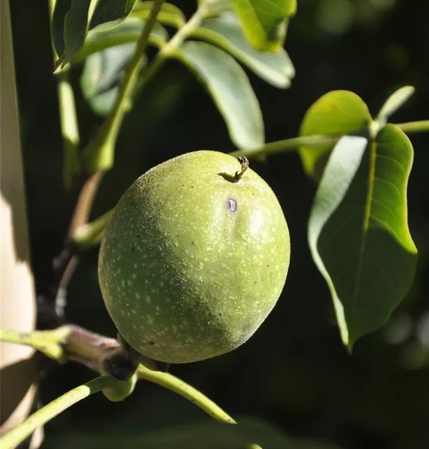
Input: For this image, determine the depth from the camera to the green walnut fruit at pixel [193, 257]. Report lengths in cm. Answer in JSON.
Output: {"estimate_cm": 20.3}
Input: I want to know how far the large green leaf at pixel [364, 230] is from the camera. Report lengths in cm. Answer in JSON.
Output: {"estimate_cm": 24.2}
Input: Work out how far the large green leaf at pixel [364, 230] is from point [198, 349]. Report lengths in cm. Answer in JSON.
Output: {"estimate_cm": 5.8}
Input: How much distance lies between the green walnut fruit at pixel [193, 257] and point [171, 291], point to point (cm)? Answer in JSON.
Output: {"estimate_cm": 0.9}
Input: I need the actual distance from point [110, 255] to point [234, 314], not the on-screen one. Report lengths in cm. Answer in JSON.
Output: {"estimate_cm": 3.1}
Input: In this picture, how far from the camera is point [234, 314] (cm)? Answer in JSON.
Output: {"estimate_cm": 20.7}
